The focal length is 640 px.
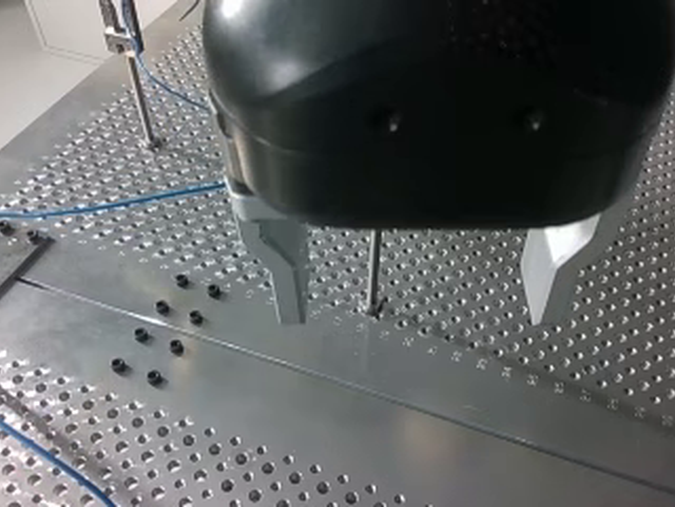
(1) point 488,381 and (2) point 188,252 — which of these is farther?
(2) point 188,252

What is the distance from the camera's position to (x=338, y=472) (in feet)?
1.438

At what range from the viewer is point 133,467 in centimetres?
43.8

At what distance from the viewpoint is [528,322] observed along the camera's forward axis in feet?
1.718

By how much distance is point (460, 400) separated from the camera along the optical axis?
475 mm

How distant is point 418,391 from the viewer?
1.578 ft

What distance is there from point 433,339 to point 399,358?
0.034 metres

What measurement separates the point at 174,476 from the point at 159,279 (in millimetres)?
180

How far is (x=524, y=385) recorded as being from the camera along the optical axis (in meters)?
0.483

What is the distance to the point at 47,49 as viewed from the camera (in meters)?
2.052

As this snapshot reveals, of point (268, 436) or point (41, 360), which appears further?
point (41, 360)

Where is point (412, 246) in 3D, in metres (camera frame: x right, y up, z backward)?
(0.069, 0.007, -0.583)

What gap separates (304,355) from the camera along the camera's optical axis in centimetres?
50.2

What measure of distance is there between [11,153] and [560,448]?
581mm

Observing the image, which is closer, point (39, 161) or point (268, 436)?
point (268, 436)

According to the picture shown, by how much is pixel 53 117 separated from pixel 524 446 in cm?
58.0

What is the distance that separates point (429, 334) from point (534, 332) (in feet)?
0.285

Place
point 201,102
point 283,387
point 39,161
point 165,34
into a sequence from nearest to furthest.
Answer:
point 283,387, point 39,161, point 201,102, point 165,34

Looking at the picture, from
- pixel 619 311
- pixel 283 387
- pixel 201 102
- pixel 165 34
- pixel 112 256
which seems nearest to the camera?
pixel 283 387

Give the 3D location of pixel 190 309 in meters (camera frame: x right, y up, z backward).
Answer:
(-0.120, -0.046, -0.531)

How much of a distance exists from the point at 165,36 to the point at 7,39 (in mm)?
1574

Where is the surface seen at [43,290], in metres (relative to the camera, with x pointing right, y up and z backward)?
(-0.242, -0.031, -0.544)

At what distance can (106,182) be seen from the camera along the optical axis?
0.636m
